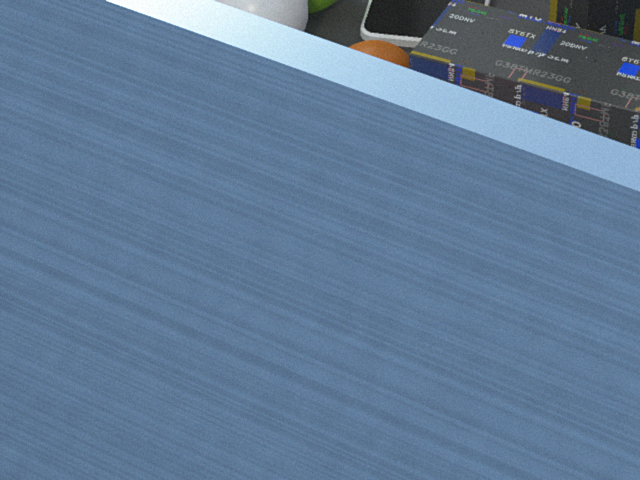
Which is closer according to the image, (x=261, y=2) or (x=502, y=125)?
(x=502, y=125)

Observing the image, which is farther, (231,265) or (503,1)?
(503,1)

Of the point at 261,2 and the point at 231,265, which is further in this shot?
the point at 261,2

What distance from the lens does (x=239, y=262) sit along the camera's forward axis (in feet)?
2.605

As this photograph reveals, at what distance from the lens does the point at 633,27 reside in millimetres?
1281

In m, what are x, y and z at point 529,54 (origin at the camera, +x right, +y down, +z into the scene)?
(0.122, -0.108, 1.229)

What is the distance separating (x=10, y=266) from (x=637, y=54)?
0.483 m

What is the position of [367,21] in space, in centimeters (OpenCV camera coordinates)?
(3.1, -14.2, 137.6)

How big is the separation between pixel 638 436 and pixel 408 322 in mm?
92

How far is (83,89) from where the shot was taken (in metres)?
0.789

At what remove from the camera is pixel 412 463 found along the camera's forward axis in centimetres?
80.2

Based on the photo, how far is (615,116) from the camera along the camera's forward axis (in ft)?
3.911

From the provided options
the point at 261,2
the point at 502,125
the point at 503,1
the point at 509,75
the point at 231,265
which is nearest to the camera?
the point at 502,125

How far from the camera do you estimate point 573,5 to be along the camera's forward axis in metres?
1.268

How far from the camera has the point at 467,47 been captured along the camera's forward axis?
1.235 meters

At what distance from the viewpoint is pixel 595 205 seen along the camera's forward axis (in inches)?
26.74

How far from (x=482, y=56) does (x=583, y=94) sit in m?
0.067

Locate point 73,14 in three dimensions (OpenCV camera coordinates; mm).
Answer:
(-90, -82, 769)

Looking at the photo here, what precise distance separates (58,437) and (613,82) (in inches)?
17.03

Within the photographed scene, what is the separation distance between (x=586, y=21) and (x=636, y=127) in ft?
0.324

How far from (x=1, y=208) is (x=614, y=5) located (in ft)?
1.711

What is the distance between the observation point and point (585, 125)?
120.5 centimetres

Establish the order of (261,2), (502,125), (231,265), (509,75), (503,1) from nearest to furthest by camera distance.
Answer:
(502,125)
(231,265)
(509,75)
(261,2)
(503,1)
